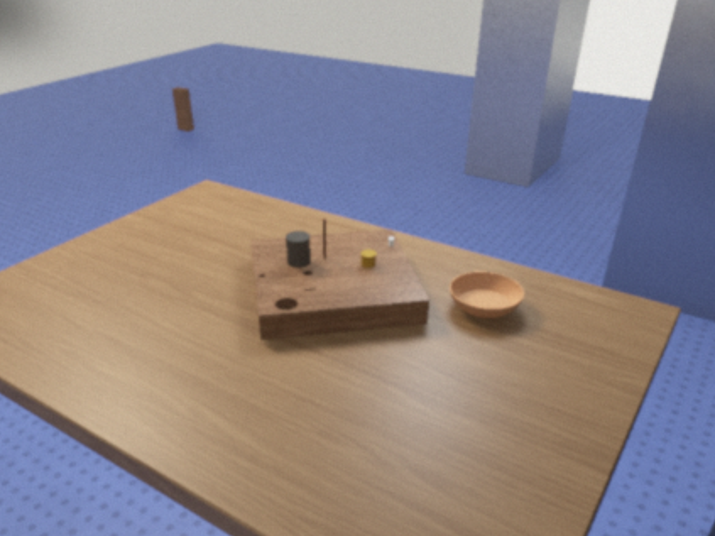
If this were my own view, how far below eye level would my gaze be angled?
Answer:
~29 degrees
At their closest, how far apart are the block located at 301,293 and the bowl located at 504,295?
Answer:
~0.03 metres
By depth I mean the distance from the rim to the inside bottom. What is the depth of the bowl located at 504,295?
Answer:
~0.02 metres
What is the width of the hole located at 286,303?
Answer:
~0.03 metres
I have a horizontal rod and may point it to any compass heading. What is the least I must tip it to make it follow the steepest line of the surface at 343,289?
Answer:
~0 degrees
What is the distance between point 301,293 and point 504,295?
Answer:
~0.25 metres
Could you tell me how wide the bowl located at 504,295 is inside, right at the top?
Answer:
~0.09 metres
